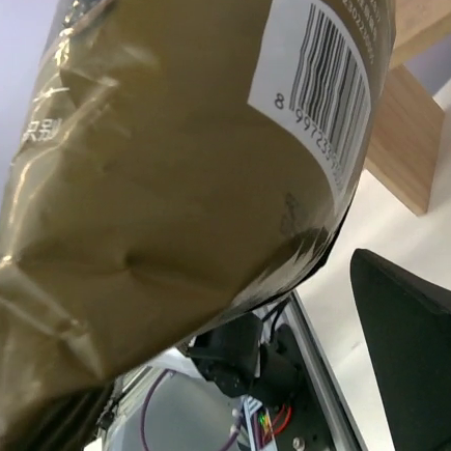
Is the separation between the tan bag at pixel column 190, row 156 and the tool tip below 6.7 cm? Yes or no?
no
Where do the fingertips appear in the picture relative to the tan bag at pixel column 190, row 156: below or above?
below
